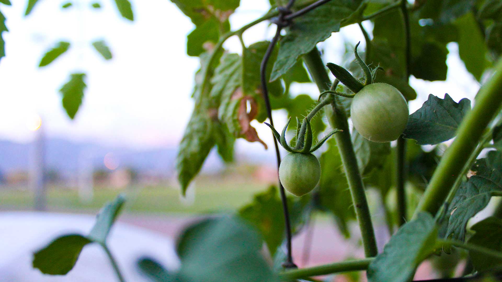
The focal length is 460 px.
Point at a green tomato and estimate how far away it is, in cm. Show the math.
Location: (379, 112)
Edges: (365, 86), (393, 139)
Span in the image = √((393 − 365)² + (139 − 86)²) = 60 px
True span ≈ 2.4 cm
Distance from the camera = focal length × true span / span in the image = 460 × 2.4 / 60 = 18.4 cm
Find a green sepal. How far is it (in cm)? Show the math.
Location: (363, 66)
Edges: (355, 44), (370, 83)
Span in the image = √((370 − 355)² + (83 − 44)²) = 42 px
True span ≈ 1.8 cm
Distance from the camera = focal length × true span / span in the image = 460 × 1.8 / 42 = 19.7 cm
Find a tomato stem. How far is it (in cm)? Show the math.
Location: (345, 153)
Edges: (313, 49), (375, 254)
Span in the image = √((375 − 313)² + (254 − 49)²) = 214 px
True span ≈ 11.2 cm
Distance from the camera = focal length × true span / span in the image = 460 × 11.2 / 214 = 24.1 cm
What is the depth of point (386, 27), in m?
0.324
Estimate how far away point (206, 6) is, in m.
0.323
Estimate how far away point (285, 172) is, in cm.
20.0
